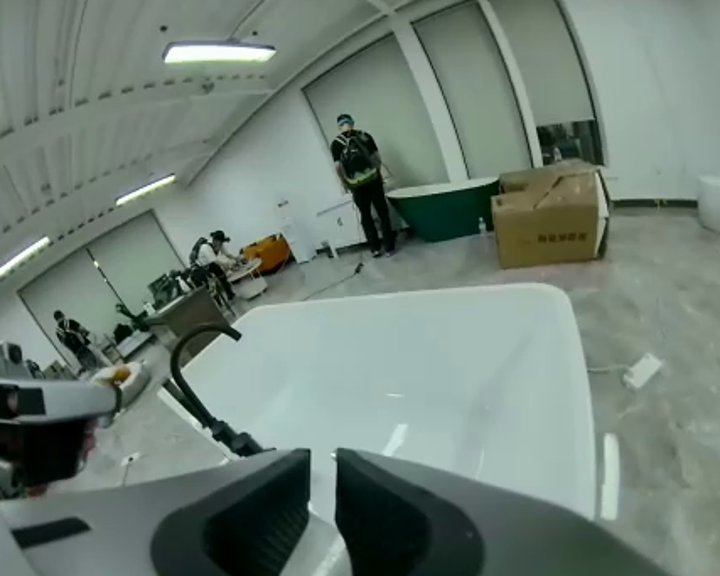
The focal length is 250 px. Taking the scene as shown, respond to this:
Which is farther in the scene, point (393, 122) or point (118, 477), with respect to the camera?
point (393, 122)

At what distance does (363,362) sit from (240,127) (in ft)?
15.684

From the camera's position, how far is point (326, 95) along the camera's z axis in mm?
3331

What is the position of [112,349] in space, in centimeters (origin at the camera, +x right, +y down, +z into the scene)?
(-492.0, 108.0, 356.8)

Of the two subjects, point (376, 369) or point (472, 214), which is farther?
point (472, 214)

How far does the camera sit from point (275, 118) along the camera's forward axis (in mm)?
3647

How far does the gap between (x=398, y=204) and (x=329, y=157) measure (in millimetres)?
1469

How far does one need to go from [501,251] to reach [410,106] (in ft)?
7.702

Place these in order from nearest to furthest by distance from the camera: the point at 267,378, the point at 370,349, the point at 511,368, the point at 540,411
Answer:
the point at 540,411 → the point at 511,368 → the point at 370,349 → the point at 267,378

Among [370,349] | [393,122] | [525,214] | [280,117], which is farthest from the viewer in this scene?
[280,117]

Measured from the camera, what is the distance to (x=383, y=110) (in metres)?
3.140

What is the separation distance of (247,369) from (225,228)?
521.7 centimetres

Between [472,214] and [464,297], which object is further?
[472,214]

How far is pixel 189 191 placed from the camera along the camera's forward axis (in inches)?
209.47

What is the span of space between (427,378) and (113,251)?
21.666ft

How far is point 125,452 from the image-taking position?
132.5 centimetres

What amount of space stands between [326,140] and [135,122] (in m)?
2.624

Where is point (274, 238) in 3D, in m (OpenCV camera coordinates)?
(-1.689, -1.026, 4.900)

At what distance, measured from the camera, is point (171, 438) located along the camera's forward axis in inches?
54.29

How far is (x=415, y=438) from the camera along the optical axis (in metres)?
0.849

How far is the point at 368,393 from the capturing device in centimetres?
112.7

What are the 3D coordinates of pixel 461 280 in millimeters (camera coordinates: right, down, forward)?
(807, -71, 2017)

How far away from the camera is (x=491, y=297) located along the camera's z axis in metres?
0.756
